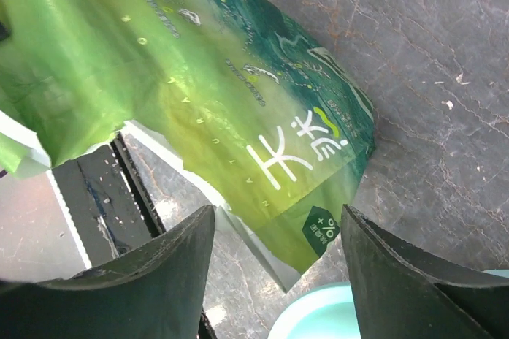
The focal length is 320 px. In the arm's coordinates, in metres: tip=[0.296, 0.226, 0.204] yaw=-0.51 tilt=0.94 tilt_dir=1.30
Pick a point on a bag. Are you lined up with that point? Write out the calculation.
Bag: at (204, 72)
Where the gripper would land if lowered vertically: (282, 211)
Error right in the picture ≈ -0.041 m
Error up in the picture ≈ 0.073 m
Picture right, in the arm's axes = (cos(yaw), sin(yaw)) = (cos(-0.51), sin(-0.51)) = (0.873, -0.488)
Picture up, in the arm's axes = (-sin(yaw), cos(yaw)) = (0.488, 0.873)
Move = error right · picture right + error up · picture up = -0.041 · (0.873, -0.488) + 0.073 · (0.488, 0.873) = (0.000, 0.084) m
New position = tip + move = (0.296, 0.226) + (0.000, 0.084) = (0.296, 0.310) m
Distance to move = √(0.000² + 0.084²) = 0.084 m
Lined up (within 0.02 m)? 0.084 ≥ 0.02, so no
